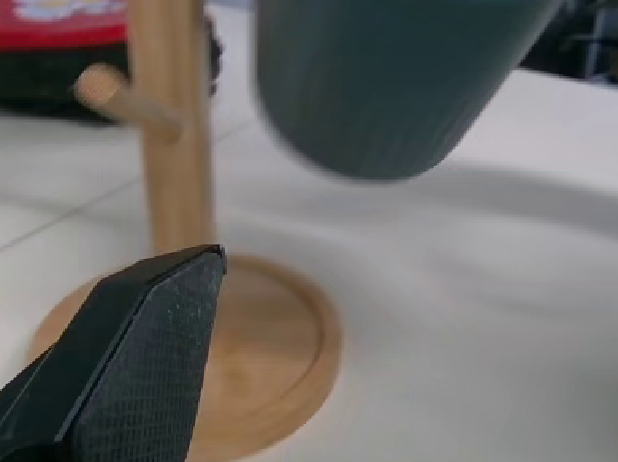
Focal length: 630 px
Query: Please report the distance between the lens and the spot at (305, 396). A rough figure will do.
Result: 25 cm.
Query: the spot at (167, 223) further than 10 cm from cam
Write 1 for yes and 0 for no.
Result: 1
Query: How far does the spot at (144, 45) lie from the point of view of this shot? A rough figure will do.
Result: 20 cm or so.
